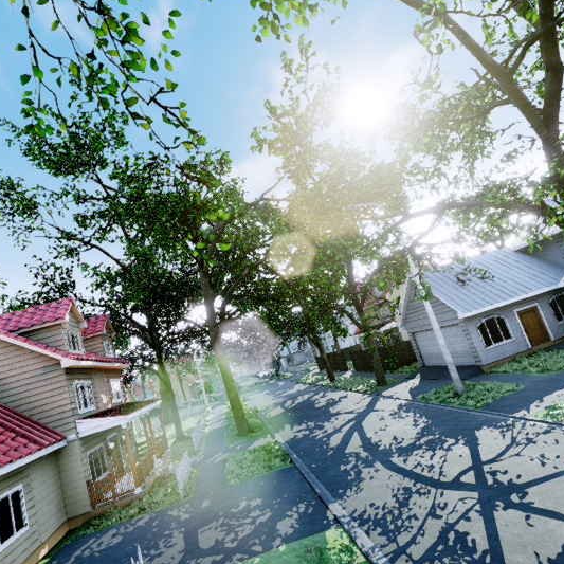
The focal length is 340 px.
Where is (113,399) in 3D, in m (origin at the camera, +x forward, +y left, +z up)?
(18.75, 9.61, -6.71)

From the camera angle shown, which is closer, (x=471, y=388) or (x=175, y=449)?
(x=471, y=388)

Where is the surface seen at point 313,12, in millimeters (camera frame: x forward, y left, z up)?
(5861, -518, 4503)

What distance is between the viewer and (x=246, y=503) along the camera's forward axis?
10492 mm

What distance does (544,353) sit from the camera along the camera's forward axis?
17934mm

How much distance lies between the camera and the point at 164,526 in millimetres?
10360

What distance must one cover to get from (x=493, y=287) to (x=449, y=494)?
15.7 meters

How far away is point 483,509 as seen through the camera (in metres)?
7.01

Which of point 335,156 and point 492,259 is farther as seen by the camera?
point 492,259

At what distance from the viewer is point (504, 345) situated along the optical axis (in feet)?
62.1

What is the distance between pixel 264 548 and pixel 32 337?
1304 centimetres

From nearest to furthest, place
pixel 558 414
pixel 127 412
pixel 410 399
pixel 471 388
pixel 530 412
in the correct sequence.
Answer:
pixel 558 414
pixel 530 412
pixel 127 412
pixel 471 388
pixel 410 399

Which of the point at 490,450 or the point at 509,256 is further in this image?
the point at 509,256

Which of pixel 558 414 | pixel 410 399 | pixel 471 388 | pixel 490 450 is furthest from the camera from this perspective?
pixel 410 399

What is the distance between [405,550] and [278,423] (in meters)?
16.0

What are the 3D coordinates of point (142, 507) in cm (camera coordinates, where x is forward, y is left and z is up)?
(1228, 528, -850)

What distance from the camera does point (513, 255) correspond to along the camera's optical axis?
75.8 ft

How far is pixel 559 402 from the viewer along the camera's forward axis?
1139 centimetres

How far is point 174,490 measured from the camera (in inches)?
527

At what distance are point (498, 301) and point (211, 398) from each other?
50452 mm

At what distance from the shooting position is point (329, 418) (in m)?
18.9

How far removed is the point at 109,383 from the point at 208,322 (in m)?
6.66

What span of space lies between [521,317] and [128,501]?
2185cm
